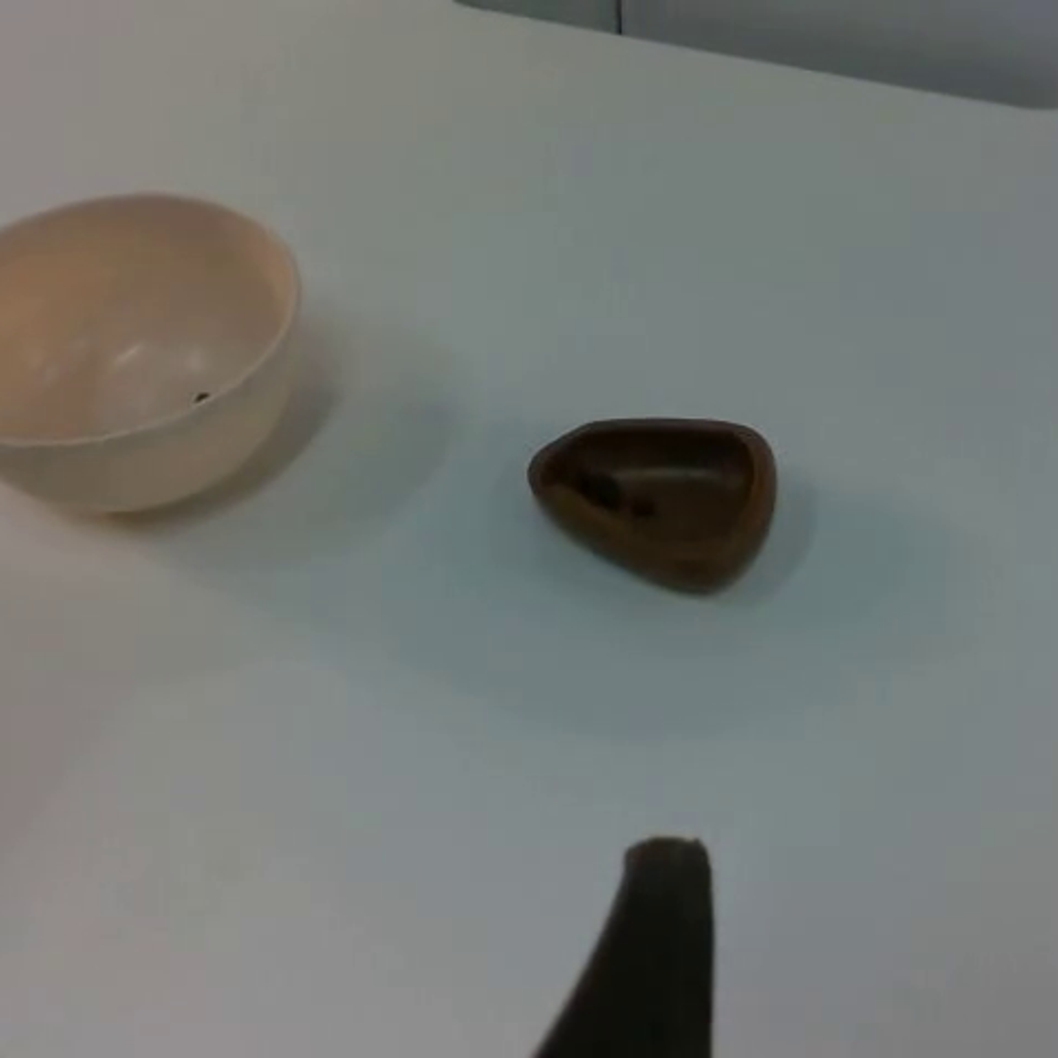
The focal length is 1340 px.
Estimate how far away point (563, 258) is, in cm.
62.9
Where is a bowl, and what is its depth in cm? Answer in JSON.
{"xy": [115, 347], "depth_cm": 56.8}
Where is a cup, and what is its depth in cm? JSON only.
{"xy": [655, 497], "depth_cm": 51.8}
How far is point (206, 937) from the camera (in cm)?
41.1
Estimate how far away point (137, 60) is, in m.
0.753
